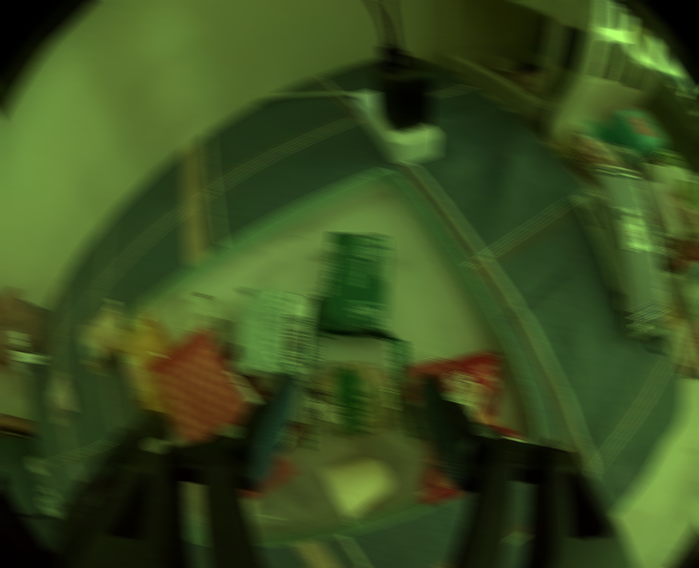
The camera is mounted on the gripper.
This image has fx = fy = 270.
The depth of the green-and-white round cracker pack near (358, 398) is 6 inches.
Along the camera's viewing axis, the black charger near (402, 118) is 8 inches out.
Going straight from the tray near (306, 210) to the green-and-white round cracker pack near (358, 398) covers 6 inches.
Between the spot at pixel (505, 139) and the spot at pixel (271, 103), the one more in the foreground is the spot at pixel (505, 139).
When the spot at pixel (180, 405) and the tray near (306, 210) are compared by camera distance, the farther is the tray near (306, 210).
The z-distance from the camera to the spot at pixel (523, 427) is 6 inches.
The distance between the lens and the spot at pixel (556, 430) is 6 inches.
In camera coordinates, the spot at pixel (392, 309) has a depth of 8 inches.
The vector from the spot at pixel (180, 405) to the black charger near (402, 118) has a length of 12 inches.
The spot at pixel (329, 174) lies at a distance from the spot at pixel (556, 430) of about 12 inches.
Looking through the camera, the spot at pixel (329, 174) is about 10 inches away.
